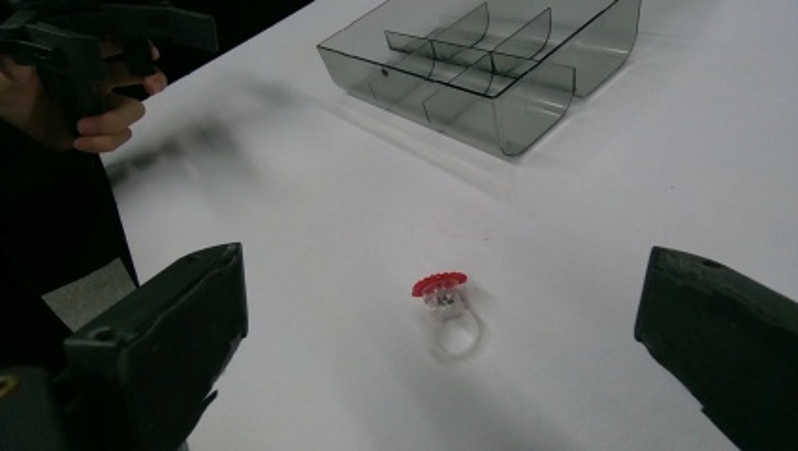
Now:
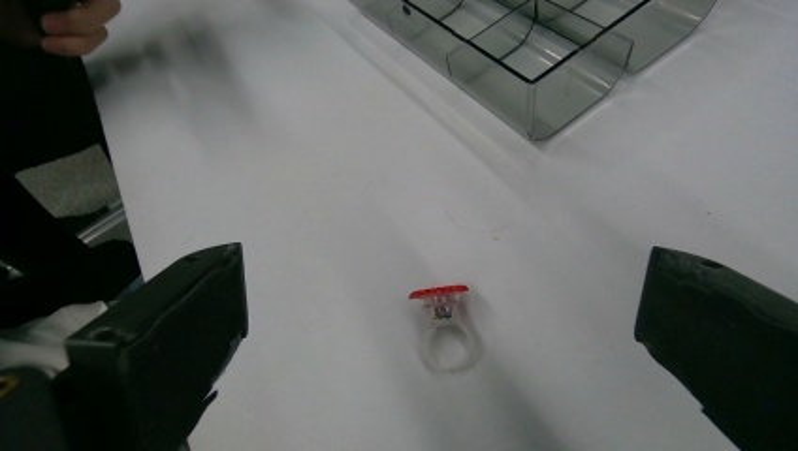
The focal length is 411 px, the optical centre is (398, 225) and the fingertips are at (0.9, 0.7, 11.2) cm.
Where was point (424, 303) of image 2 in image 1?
[426, 297]
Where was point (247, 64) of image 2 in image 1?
[253, 142]
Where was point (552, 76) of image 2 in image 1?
[510, 92]
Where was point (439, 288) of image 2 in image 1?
[439, 275]
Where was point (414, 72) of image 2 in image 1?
[398, 129]
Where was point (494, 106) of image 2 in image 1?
[468, 138]
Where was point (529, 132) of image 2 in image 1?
[503, 149]
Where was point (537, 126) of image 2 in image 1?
[509, 146]
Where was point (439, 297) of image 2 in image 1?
[440, 287]
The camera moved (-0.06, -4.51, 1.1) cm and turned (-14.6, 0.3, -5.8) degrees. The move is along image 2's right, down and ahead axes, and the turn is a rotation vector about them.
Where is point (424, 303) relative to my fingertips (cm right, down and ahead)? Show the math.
Match in image 1: (426, 297)
Lens distortion: small
Corrected for the turn = (426, 297) rotated by (14.6, -0.3, 5.8) degrees = (421, 194)
Shift in y = 194 - 303 = -109 px
Pixels from centre = 194 - 225 = -31 px
Depth = (focal length * move down - pixels from centre * move ahead) / shift = (411 * (-4.51) - (-31) * 1.1) / (-109) = (-1853.61 - (-34.1)) / (-109) = -1819.51 / (-109) = 16.7 cm
Right of the camera = (x - centre x) * depth / focal length = (424 - 398) * 16.7 / 411 = 1.1 cm
Down from the camera = (y - centre y) * depth / focal length = (303 - 225) * 16.7 / 411 = 3.2 cm
Offset = (right, down, depth) - fingertips = (1.1, 3.2, 16.7) - (0.9, 0.7, 11.2) = (0.2, 2.5, 5.5) cm
Is that point where the fingertips would close? no
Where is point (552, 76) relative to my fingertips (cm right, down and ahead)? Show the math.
Match in image 1: (510, 92)
Lens distortion: small
Corrected for the turn = (510, 92) rotated by (14.6, -0.3, 5.8) degrees = (542, -22)
Shift in y = -22 - 76 = -98 px
Pixels from centre = -22 - 225 = -247 px
Depth = (focal length * move down - pixels from centre * move ahead) / shift = (411 * (-4.51) - (-247) * 1.1) / (-98) = (-1853.61 - (-271.7)) / (-98) = -1581.91 / (-98) = 16.1 cm
Right of the camera = (x - centre x) * depth / focal length = (552 - 398) * 16.1 / 411 = 6.0 cm
Down from the camera = (y - centre y) * depth / focal length = (76 - 225) * 16.1 / 411 = -5.8 cm
Offset = (right, down, depth) - fingertips = (6.0, -5.8, 16.1) - (0.9, 0.7, 11.2) = (5.1, -6.5, 4.9) cm
Is that point where the fingertips would close? no
